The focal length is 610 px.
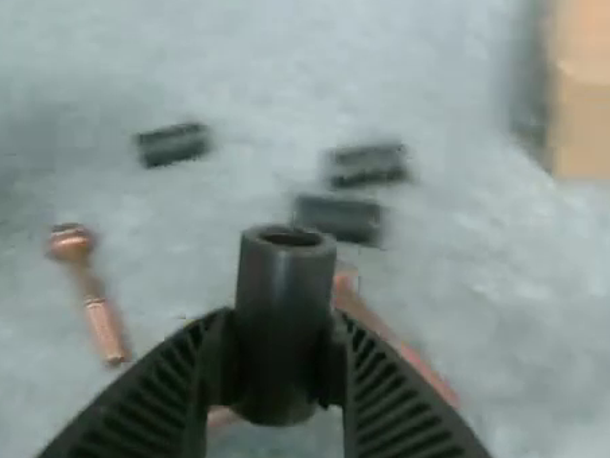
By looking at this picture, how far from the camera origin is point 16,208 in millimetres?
299

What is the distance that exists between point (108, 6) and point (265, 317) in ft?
1.196

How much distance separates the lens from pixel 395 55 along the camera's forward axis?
30.6 centimetres

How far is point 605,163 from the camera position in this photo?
0.222 metres

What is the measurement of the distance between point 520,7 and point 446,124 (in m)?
0.090

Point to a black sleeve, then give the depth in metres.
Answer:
(286, 292), 0.111 metres

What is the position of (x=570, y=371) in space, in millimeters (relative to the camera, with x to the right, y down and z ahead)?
(82, 44, 188)

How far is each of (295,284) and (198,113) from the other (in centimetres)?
21.8

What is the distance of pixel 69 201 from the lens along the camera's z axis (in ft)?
0.960

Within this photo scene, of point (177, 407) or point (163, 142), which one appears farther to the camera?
point (163, 142)

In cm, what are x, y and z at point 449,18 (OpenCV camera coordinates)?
(7.5, -11.0, 31.4)

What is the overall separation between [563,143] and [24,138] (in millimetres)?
275

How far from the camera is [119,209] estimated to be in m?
0.281

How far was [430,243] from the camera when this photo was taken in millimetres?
231

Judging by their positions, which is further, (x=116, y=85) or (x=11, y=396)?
(x=116, y=85)

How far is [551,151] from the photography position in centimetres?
23.0

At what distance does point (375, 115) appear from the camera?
0.281m

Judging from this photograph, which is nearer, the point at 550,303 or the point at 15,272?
the point at 550,303
